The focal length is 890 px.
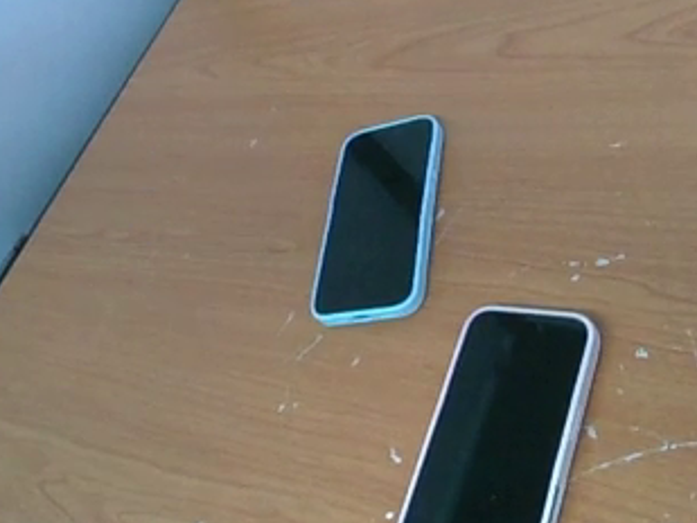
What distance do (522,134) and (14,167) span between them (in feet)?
1.771

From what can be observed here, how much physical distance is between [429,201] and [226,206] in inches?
7.45

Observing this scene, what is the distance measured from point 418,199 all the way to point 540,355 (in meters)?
0.144

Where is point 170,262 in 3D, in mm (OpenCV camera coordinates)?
(-136, 0, 675)

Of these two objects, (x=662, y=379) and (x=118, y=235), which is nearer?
(x=662, y=379)

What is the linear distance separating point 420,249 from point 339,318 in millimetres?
66

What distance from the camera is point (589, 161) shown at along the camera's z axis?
1.711ft

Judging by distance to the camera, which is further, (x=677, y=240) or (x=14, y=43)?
(x=14, y=43)

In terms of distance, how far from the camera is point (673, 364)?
43.4cm

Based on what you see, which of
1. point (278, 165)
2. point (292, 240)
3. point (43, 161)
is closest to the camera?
point (292, 240)

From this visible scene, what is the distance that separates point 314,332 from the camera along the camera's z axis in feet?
1.844

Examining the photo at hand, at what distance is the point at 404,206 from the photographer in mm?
564

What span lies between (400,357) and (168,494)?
0.169 metres

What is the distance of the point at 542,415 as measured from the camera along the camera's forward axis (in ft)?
1.446

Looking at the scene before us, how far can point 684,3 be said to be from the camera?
54.8cm

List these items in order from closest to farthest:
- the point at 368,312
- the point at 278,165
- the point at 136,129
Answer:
the point at 368,312 → the point at 278,165 → the point at 136,129

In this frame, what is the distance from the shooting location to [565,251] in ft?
1.634

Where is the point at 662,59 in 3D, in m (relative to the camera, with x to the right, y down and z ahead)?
(0.191, -0.123, 0.533)

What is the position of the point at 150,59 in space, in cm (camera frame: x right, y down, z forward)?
(-19.9, -20.3, 86.8)

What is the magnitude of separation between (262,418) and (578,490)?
0.201 metres

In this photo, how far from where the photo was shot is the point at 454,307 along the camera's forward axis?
0.517m

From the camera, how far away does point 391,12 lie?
2.306 ft

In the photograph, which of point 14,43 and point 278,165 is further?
point 14,43
